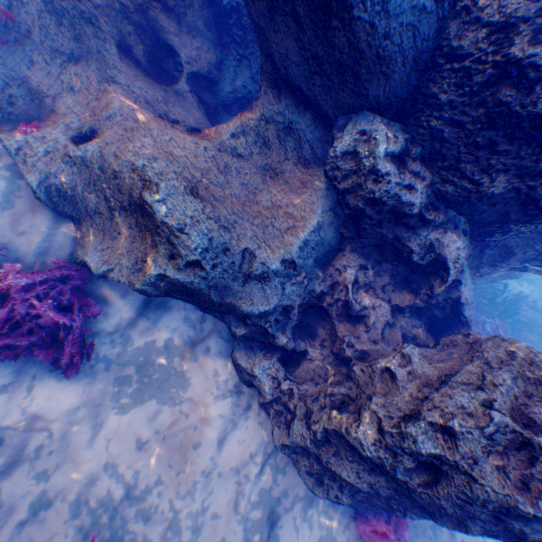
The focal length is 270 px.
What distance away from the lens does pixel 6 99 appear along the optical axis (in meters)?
4.24

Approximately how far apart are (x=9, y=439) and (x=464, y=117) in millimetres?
6858

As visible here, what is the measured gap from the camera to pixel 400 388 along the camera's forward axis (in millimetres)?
3148

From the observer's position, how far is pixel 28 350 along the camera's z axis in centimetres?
393

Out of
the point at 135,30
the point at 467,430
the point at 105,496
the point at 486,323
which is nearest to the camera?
the point at 467,430

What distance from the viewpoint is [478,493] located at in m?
2.47

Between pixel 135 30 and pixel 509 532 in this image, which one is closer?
pixel 509 532

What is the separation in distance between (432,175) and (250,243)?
260cm

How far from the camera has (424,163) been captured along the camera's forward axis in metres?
3.63

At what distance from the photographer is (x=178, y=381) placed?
14.3 ft

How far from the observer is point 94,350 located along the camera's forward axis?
4.22m

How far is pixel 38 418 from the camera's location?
12.2 feet

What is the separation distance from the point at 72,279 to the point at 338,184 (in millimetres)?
4201

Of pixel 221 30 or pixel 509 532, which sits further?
pixel 221 30

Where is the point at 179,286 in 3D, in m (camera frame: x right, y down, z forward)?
(-1.19, 0.20, 3.53)

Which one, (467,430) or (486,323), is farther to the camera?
(486,323)

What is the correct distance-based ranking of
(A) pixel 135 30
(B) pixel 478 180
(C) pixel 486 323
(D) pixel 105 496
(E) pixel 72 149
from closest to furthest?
(B) pixel 478 180, (D) pixel 105 496, (E) pixel 72 149, (A) pixel 135 30, (C) pixel 486 323

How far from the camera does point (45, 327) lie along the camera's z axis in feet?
13.3

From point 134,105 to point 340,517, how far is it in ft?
24.5

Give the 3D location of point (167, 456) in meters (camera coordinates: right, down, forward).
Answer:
(-1.50, 2.68, 3.92)

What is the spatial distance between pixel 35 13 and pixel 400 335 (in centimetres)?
749

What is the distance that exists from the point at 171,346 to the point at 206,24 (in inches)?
226

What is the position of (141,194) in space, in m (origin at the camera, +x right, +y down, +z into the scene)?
(-1.60, -0.95, 3.36)
